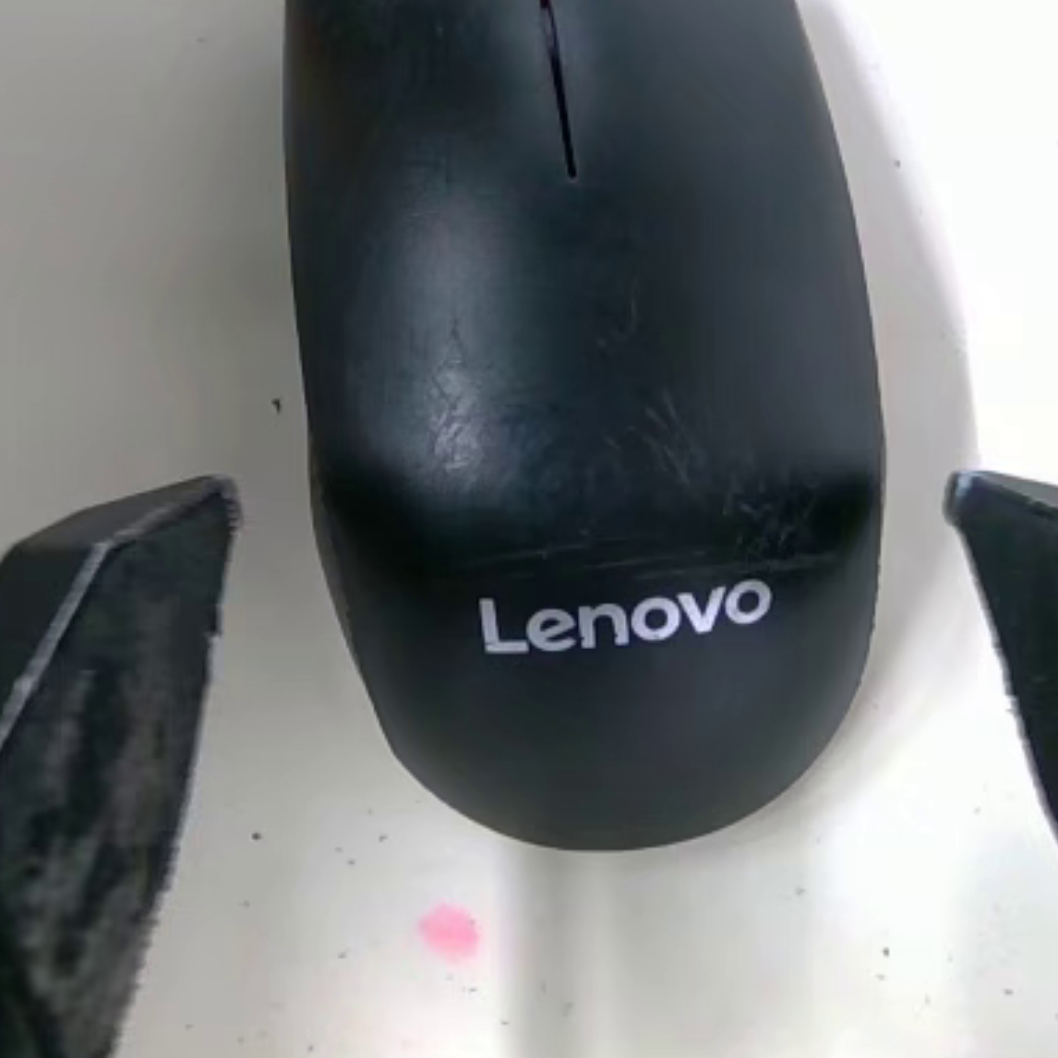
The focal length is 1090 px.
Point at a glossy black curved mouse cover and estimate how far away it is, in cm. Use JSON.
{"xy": [585, 350], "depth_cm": 10.2}
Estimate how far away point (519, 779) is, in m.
0.102
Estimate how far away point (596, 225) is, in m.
0.106
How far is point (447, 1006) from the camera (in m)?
0.111
